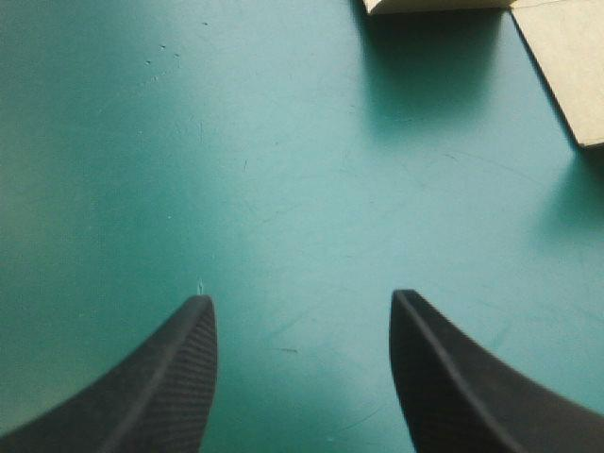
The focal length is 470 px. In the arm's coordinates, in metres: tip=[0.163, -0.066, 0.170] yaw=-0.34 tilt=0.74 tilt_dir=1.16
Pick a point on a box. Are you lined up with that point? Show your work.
Box: pixel (566, 57)
Spot straight below the gripper: (289, 354)
Offset right in the image ≈ 0.168 m
Offset up in the image ≈ 0.168 m
Image right, in the arm's axes = (cos(yaw), sin(yaw)) = (cos(-0.34), sin(-0.34)) = (0.943, -0.333)
Image up, in the arm's axes = (-sin(yaw), cos(yaw)) = (0.333, 0.943)
Move = offset right * image right + offset up * image up = 0.168 * (0.943, -0.333) + 0.168 * (0.333, 0.943) = (0.214, 0.102) m
Goal = tip + move = (0.163, -0.066) + (0.214, 0.102) = (0.377, 0.036) m
Length of the move = sqrt(0.214^2 + 0.102^2) = 0.237 m
Lined up (within 0.02 m)? 0.237 >= 0.02, so no
